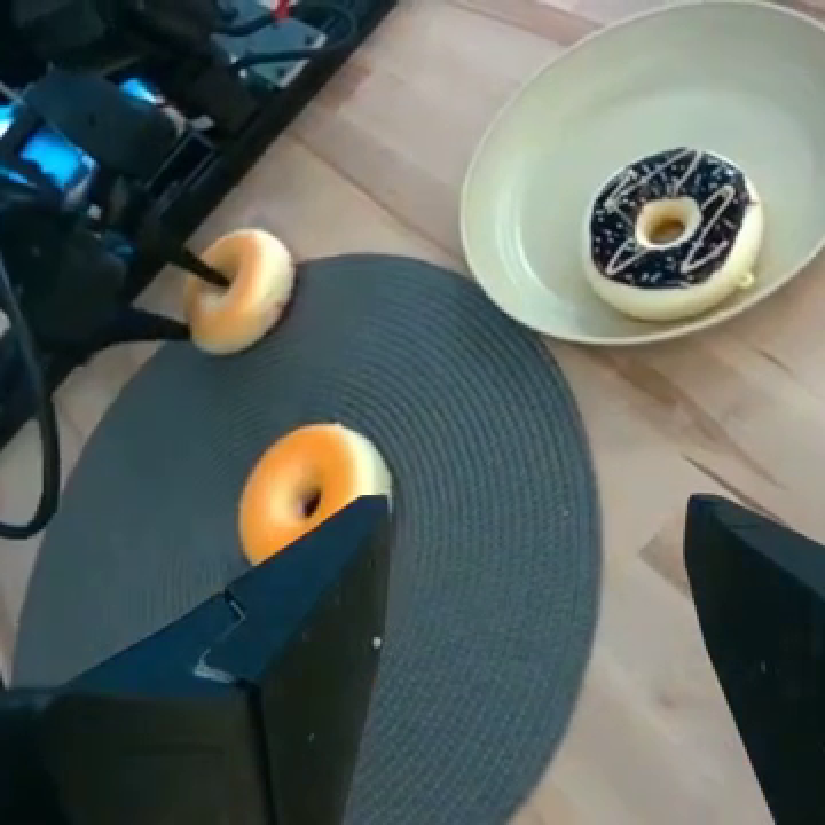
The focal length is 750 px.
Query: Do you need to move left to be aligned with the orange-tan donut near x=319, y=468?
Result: Yes
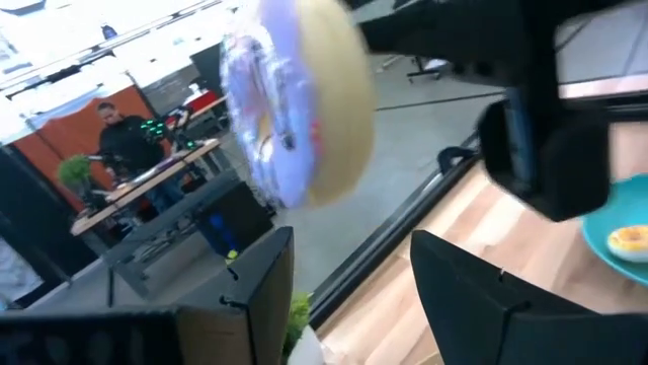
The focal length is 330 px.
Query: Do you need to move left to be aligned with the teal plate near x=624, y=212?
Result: No
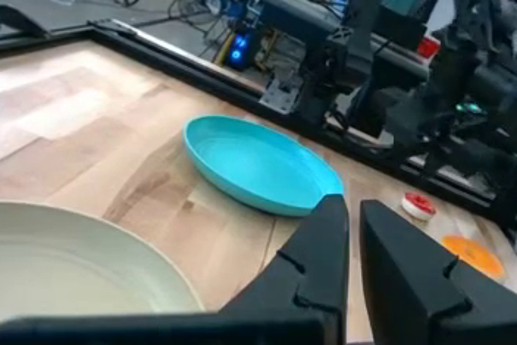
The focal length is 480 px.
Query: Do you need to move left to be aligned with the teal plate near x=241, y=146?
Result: Yes
